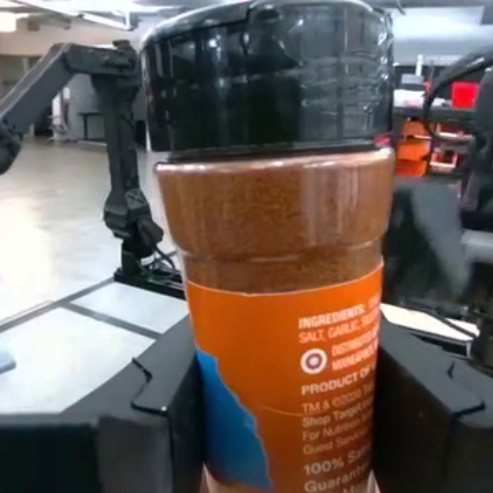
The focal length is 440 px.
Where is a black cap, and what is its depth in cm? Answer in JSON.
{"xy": [269, 69], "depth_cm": 6.4}
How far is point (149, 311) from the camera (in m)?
2.57
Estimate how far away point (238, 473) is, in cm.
7.9
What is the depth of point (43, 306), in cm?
252.4
